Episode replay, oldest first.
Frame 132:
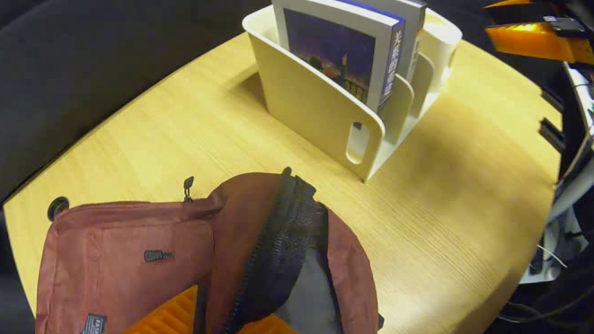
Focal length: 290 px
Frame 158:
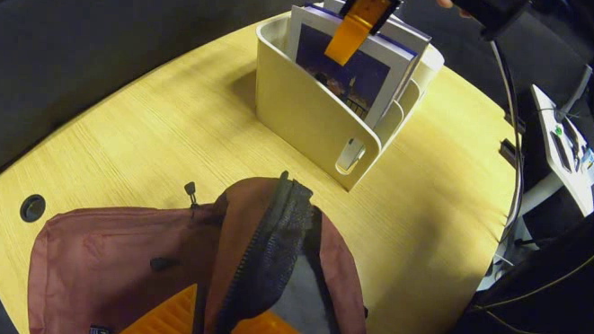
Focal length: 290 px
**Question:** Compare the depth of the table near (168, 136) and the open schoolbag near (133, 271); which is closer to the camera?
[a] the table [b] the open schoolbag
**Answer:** b

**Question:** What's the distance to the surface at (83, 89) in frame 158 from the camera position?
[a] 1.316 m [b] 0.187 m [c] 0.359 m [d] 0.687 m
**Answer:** c

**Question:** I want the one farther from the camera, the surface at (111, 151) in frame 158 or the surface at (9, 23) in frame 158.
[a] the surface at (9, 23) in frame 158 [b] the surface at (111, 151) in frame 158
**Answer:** b

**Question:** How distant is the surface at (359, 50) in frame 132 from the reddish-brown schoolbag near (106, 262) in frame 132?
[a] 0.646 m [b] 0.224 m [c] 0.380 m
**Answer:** c

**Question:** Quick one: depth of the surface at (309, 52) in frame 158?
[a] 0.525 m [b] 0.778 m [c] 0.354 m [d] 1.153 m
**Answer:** c

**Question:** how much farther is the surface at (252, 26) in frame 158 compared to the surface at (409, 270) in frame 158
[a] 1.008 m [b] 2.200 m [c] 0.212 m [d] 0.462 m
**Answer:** c

